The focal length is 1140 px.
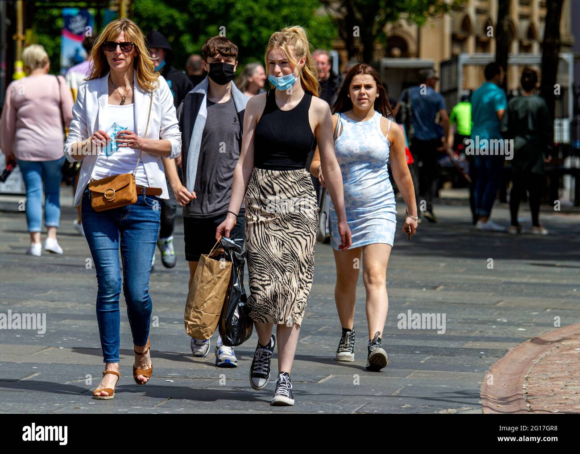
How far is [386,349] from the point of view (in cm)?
724

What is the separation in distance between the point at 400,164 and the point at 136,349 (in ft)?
6.91

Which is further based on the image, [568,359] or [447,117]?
[447,117]

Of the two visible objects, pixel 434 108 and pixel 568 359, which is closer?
pixel 568 359

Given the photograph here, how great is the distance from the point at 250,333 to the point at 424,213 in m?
10.8

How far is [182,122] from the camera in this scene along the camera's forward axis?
6.89m

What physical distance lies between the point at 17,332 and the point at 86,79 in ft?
7.57

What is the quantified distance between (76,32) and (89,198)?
988 inches

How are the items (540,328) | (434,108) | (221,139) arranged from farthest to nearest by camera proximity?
1. (434,108)
2. (540,328)
3. (221,139)

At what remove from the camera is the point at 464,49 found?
2301 inches

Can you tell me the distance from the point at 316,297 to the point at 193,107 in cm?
292

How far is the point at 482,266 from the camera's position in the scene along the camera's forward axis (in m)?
11.5

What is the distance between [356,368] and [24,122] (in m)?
5.66

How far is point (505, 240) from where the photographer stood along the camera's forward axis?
14.1 m

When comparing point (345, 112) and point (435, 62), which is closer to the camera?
point (345, 112)

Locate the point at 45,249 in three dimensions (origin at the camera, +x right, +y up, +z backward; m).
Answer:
(-2.51, -0.23, -11.73)

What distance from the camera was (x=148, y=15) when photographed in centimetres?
4747

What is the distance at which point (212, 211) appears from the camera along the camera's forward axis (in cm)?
680

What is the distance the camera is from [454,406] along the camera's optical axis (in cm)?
546

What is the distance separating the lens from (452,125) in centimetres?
1841

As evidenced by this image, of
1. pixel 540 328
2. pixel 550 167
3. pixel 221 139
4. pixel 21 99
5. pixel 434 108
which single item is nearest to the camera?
pixel 221 139

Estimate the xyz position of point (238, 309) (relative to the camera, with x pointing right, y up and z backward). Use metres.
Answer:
(-0.26, -0.41, -5.70)

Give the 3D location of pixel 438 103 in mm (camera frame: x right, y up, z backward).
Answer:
(2097, 1741, -16141)
